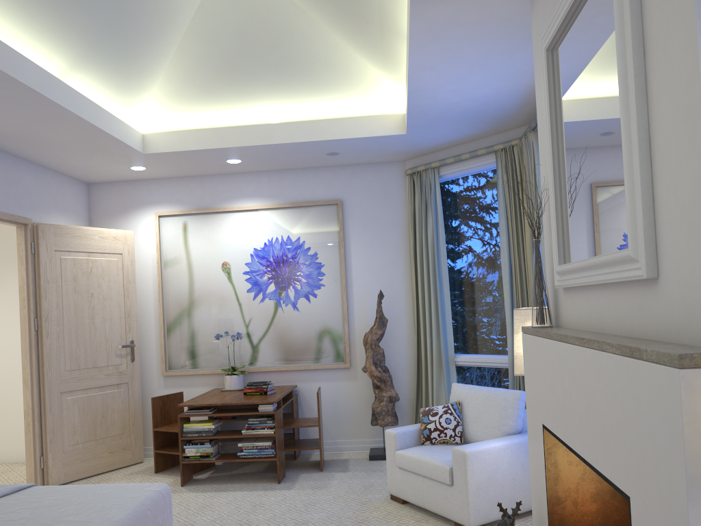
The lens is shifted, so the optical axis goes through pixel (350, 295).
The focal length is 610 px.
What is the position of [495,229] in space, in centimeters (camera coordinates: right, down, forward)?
(112, -51, 469)

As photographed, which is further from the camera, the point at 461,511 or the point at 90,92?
the point at 90,92

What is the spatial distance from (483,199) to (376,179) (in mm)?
1005

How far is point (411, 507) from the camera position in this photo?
3737 mm

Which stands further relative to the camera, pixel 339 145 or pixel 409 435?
pixel 339 145

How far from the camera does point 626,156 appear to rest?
1.48 meters

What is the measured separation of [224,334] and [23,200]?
6.22 ft

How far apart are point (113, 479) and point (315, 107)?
3278mm

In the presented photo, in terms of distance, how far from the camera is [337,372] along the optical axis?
5.29m

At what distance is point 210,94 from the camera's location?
4448mm

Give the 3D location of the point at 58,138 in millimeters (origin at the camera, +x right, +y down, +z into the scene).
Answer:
(-1982, -1065, 4116)

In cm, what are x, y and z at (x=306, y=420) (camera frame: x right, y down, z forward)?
(-36, 101, 488)

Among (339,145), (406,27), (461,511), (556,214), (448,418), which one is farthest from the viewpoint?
(339,145)

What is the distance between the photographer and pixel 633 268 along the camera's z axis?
4.88 feet

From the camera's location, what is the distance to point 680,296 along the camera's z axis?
131cm

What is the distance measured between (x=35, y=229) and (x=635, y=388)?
454 centimetres

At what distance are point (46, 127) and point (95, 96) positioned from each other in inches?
15.5

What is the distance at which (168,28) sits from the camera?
388 centimetres

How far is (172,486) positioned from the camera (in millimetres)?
4478

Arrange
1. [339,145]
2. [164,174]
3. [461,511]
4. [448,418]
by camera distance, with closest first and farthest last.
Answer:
[461,511]
[448,418]
[339,145]
[164,174]

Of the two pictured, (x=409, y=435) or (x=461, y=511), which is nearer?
(x=461, y=511)

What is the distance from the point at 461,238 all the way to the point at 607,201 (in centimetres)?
325

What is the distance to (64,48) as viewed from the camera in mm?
3470
